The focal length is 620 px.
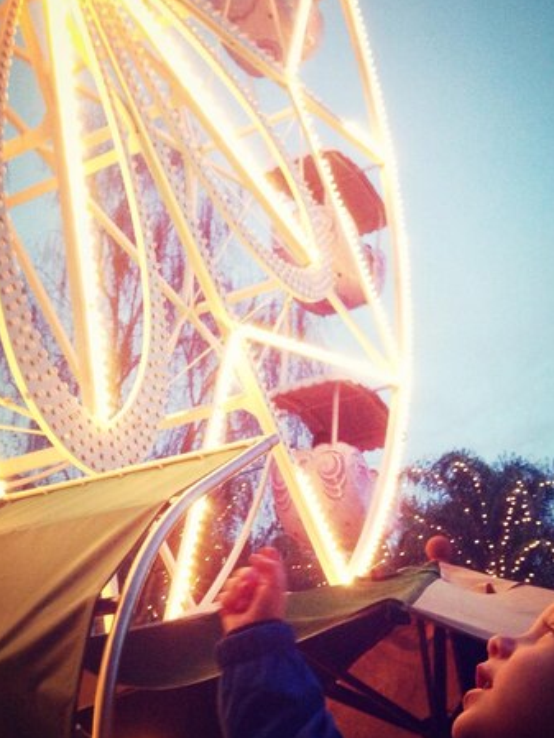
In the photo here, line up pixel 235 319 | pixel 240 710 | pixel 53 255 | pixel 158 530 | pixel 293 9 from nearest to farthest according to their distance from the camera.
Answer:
pixel 240 710 < pixel 158 530 < pixel 235 319 < pixel 293 9 < pixel 53 255

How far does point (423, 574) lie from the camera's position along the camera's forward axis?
381 cm

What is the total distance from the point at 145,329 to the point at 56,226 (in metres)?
15.2

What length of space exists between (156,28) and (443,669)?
18.1 ft

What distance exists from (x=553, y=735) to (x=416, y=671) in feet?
13.3

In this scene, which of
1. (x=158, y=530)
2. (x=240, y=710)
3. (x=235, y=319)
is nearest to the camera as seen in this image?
(x=240, y=710)

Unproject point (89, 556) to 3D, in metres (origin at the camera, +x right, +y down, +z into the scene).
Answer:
(-0.91, 0.91, 2.95)

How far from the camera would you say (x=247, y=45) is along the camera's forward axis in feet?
21.2

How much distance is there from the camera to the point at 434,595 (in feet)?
11.9

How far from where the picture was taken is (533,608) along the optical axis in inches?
145

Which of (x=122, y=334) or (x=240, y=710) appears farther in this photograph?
(x=122, y=334)

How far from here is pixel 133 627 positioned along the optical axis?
3778 millimetres

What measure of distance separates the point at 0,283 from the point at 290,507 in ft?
23.3

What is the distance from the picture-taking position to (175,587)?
5.59 meters

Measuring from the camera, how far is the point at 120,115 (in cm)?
496

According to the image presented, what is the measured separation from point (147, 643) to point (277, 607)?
250 cm

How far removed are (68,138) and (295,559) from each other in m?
17.1

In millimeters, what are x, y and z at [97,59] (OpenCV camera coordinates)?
(-1292, -2221, 4704)

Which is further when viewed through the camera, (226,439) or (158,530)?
(226,439)

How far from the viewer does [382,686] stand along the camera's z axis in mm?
4858

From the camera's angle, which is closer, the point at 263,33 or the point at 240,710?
the point at 240,710

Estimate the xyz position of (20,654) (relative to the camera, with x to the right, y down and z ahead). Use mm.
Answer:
(-1079, 1205, 2543)

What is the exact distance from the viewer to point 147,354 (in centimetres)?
397
